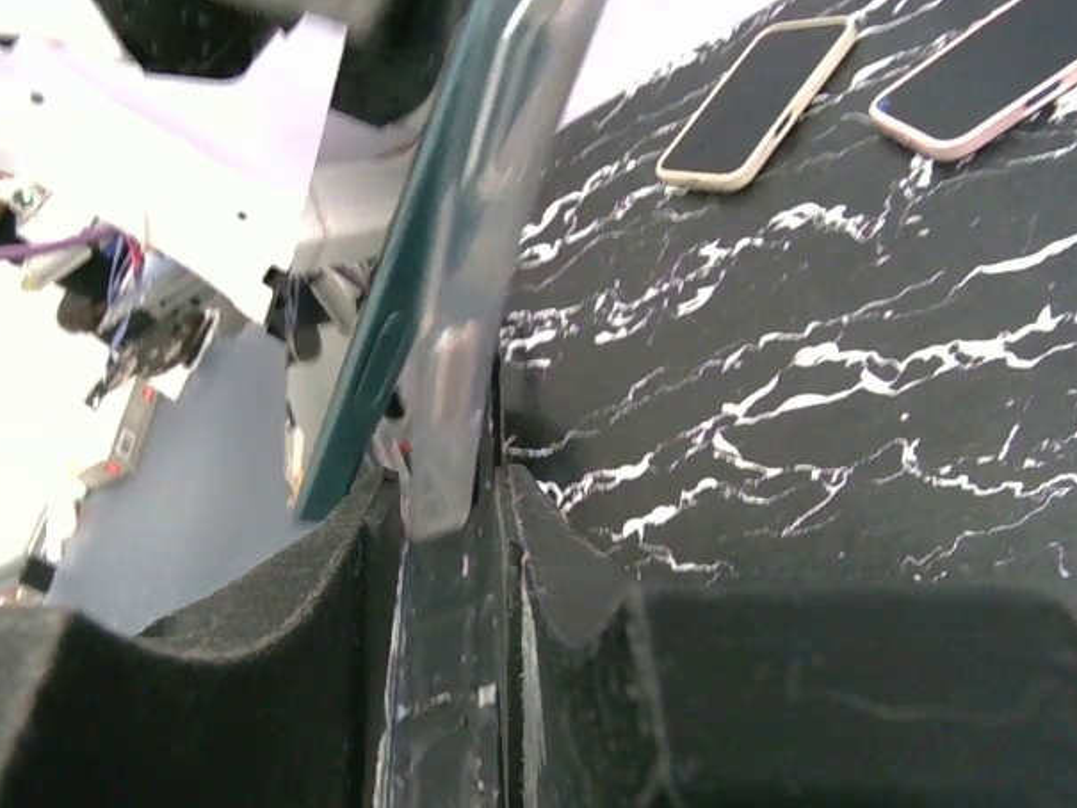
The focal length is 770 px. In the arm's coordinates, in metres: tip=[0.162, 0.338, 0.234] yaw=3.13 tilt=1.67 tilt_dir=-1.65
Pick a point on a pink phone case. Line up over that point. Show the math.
Pink phone case: pixel (947, 150)
Going straight down, the gripper lands at: (792, 804)
Error right in the image ~ 0.175 m
Error up in the image ~ 0.275 m
Image right, in the arm's axes = (cos(yaw), sin(yaw)) = (cos(3.13), sin(3.13)) = (-1.000, 0.012)
Image up, in the arm's axes = (-sin(yaw), cos(yaw)) = (-0.012, -1.000)
Move = error right * image right + error up * image up = 0.175 * (-1.000, 0.012) + 0.275 * (-0.012, -1.000) = (-0.178, -0.273) m
Goal = tip + move = (0.162, 0.338) + (-0.178, -0.273) = (-0.016, 0.065) m
Length of the move = sqrt((-0.178)**2 + (-0.273)**2) = 0.326 m
Lined up before the move (within 0.02 m)? 0.326 >= 0.02, so no
